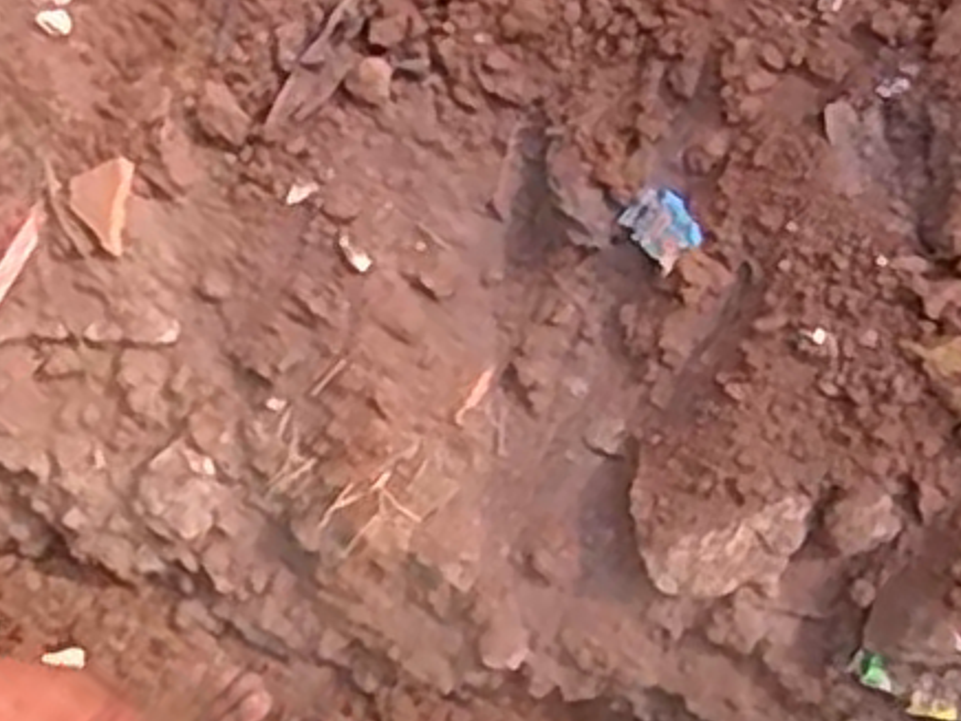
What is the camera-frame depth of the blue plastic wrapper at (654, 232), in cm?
68.6
